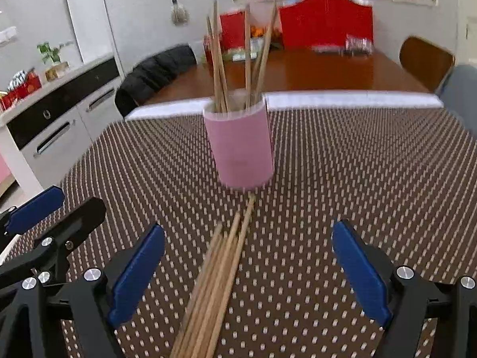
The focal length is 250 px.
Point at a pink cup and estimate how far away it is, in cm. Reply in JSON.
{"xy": [237, 135], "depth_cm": 28.6}
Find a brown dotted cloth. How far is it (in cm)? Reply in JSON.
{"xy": [412, 180], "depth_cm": 28.5}
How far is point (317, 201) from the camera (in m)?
0.294
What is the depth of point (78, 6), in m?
1.150
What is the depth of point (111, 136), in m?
0.543
